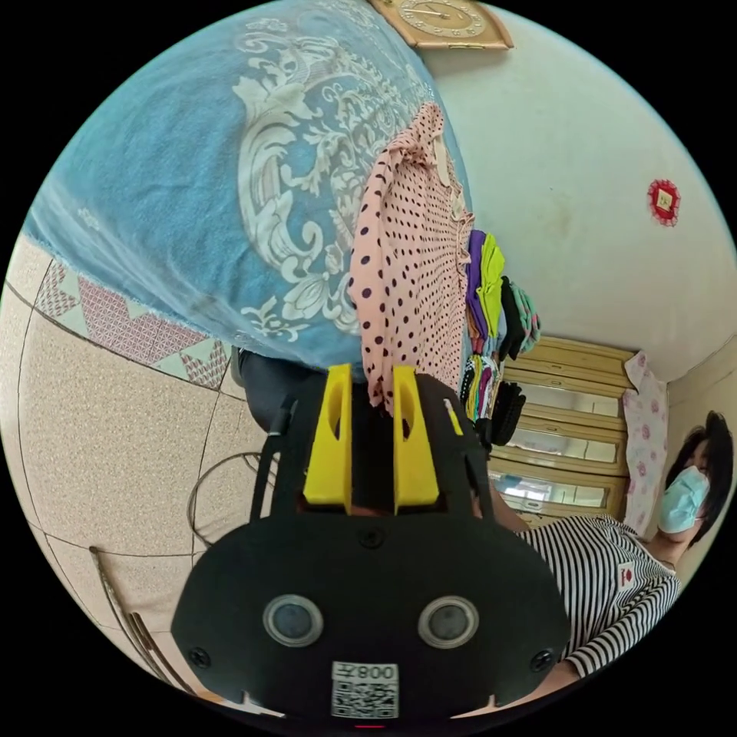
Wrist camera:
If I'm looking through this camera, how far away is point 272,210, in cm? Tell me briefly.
I'd say 10.2 centimetres.
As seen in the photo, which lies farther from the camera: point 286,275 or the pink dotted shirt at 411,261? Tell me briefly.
I'd go with the pink dotted shirt at 411,261.
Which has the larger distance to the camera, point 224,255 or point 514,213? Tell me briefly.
Point 514,213.
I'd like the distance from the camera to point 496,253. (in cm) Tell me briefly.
Looks like 86.4 centimetres.
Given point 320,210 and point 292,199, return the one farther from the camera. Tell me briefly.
I think point 320,210.
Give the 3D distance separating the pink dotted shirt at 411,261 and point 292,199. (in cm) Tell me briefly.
They're about 20.3 centimetres apart.
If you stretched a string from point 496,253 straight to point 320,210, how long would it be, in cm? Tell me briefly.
109.5 centimetres or so.
